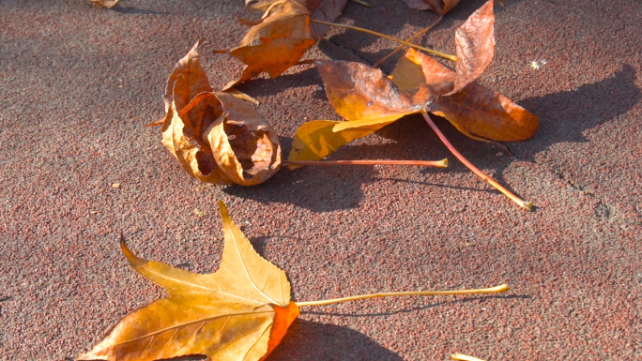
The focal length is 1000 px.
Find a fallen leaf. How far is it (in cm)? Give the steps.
Pixel: (219, 307)
Endpoints: (76, 359), (504, 284)
Size in pixels = √((504 - 76)² + (359 - 284)²) = 435 px
True size ≈ 17.5 cm
Depth = focal length × true size / size in pixels = 1000 × 17.5 / 435 = 40.2 cm
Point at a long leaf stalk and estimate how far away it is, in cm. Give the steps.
Pixel: (405, 293)
Endpoints: (297, 303), (507, 288)
Size in pixels = √((507 - 297)² + (303 - 288)²) = 211 px
True size ≈ 8.9 cm
Depth = focal length × true size / size in pixels = 1000 × 8.9 / 211 = 42.2 cm
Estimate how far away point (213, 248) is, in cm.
45.2
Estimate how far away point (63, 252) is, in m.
0.452
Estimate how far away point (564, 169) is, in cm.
48.4
